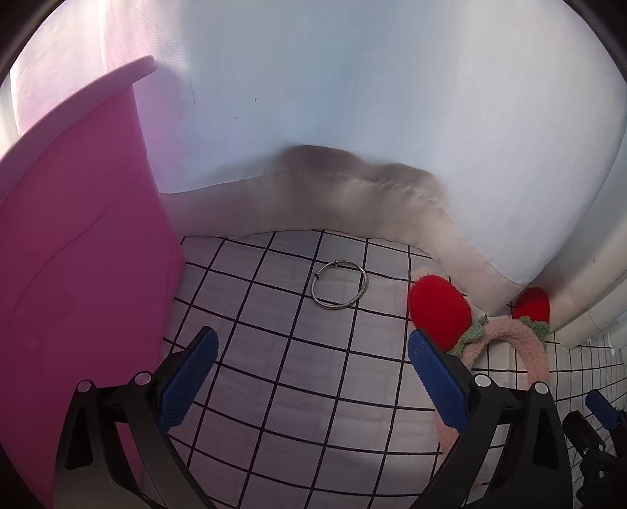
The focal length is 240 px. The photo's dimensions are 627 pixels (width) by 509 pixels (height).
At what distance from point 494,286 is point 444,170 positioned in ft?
0.353

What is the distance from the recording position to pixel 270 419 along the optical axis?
0.146 metres

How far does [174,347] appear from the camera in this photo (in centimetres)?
16.9

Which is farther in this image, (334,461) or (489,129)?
(334,461)

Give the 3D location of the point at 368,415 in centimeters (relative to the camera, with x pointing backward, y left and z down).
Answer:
(-15.0, -4.1, 11.6)

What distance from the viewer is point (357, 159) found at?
190 mm

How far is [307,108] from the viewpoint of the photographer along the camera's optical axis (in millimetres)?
159

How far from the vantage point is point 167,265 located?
0.572 ft

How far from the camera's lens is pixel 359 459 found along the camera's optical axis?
0.129m

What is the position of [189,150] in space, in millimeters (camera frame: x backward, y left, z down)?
(-152, 93, -83)

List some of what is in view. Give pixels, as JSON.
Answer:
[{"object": "pink bin", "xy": [78, 274]}, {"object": "silver bangle", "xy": [340, 286]}]

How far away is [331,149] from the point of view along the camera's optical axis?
189 mm

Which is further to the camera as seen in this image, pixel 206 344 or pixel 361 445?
pixel 361 445

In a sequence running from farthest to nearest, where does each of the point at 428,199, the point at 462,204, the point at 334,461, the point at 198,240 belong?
the point at 198,240
the point at 428,199
the point at 462,204
the point at 334,461

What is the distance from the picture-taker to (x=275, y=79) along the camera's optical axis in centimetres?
13.0

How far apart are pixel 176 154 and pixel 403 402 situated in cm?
25.9

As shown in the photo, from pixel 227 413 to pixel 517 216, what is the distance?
247 millimetres

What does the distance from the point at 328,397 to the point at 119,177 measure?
19.7 cm
